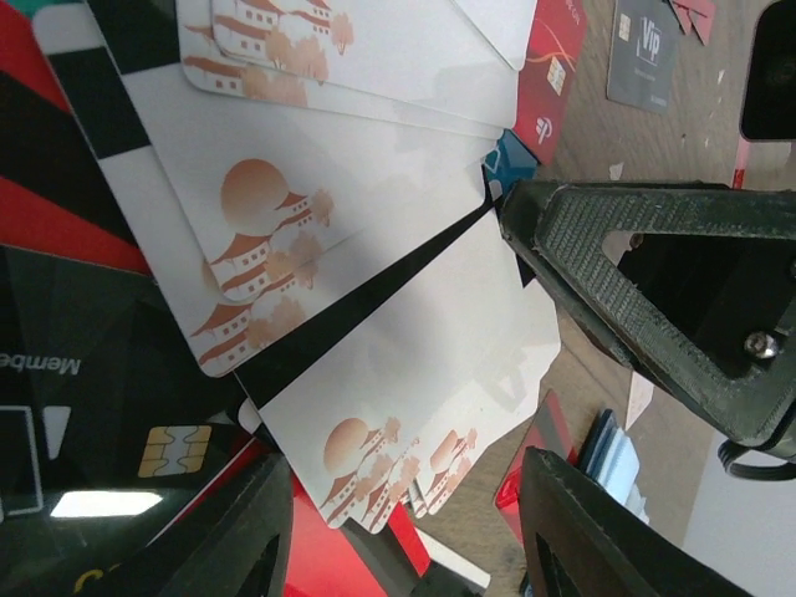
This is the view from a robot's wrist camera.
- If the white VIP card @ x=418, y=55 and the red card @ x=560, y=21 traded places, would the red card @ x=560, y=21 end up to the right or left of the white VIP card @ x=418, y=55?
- left
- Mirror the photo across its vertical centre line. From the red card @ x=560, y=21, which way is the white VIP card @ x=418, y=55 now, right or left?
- right
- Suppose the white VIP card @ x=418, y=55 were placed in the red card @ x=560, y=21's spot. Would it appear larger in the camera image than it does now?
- no
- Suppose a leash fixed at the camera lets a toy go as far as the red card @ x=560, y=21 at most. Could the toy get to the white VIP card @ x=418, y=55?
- yes
